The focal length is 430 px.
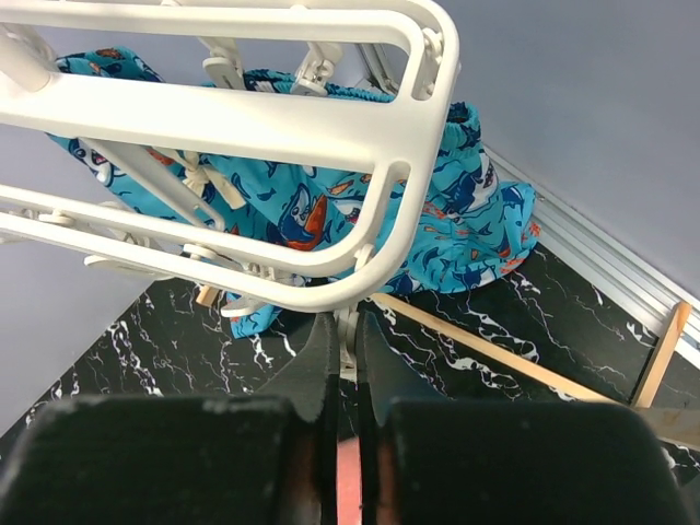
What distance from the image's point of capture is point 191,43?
511 mm

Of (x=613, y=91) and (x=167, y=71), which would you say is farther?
(x=167, y=71)

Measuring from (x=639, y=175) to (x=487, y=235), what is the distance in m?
0.150

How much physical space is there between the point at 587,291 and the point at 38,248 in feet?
2.388

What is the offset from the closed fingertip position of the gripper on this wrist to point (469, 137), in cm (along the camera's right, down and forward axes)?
(8.4, -11.2, 15.4)

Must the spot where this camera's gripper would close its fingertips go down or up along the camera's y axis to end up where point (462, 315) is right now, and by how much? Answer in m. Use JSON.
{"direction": "down", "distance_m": 0.043}

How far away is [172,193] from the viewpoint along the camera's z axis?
24.1cm

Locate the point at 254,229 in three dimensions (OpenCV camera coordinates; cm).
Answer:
(-8.6, -3.3, 36.7)

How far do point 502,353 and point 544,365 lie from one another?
0.048 m

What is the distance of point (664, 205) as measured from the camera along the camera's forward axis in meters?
0.408

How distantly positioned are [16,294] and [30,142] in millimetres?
247

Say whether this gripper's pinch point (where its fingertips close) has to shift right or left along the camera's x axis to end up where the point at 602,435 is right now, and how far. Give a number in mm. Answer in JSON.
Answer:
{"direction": "right", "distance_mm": 20}

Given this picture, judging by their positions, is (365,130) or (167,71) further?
(167,71)

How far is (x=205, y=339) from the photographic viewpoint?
0.691 meters

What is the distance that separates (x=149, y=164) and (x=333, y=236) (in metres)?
0.230

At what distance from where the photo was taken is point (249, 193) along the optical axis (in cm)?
32.4

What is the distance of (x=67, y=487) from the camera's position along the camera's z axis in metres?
0.030

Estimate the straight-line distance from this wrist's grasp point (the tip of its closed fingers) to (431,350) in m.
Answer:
0.429

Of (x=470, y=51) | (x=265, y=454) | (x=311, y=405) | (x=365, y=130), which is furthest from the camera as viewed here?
(x=470, y=51)

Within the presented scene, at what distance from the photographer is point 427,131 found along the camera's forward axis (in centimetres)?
13.9

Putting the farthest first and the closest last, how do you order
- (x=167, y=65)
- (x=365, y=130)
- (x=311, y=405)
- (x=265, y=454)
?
(x=167, y=65) → (x=365, y=130) → (x=311, y=405) → (x=265, y=454)

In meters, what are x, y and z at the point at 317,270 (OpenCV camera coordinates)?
(-0.011, 0.001, 0.132)

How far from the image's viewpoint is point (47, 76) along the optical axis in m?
0.180

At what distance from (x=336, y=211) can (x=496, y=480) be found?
0.382 metres

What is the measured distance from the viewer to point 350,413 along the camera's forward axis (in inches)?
22.45

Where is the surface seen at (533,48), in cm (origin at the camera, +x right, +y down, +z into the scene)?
(16.1, -19.6, 38.1)

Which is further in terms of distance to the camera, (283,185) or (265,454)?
(283,185)
